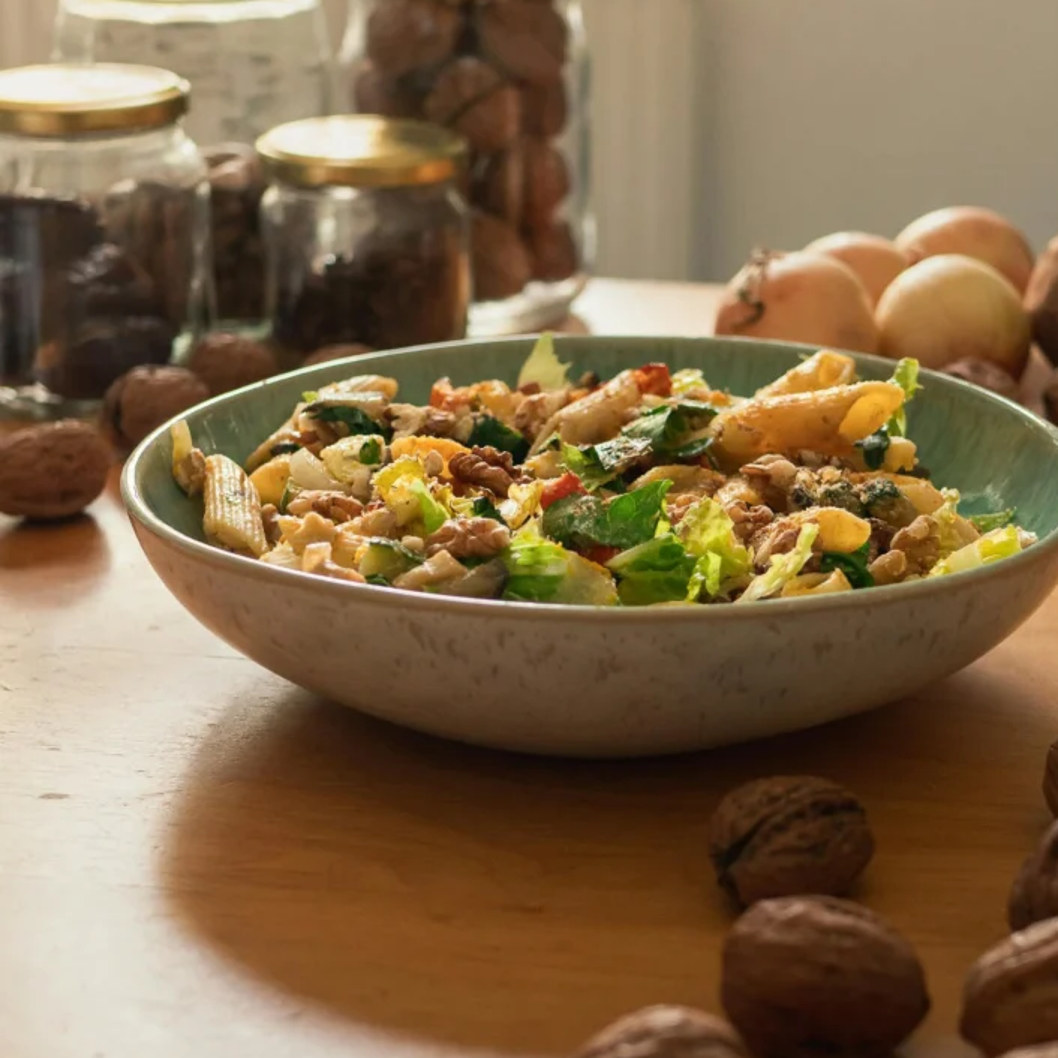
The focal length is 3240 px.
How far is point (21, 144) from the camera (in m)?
1.015
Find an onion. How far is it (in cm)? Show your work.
Location: (797, 303)
Edges: (724, 292), (872, 313)
Apparent span = √((872 - 724)² + (313 - 292)²) = 149 px
Physical span ≈ 4.8 cm
Depth = focal length × physical span / apparent span = 3240 × 4.8 / 149 = 104.4 cm
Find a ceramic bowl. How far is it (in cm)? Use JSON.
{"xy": [615, 645], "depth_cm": 73.9}
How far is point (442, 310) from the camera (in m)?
1.052
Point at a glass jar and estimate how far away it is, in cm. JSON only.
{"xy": [486, 56], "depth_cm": 109.8}
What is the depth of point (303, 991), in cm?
70.5
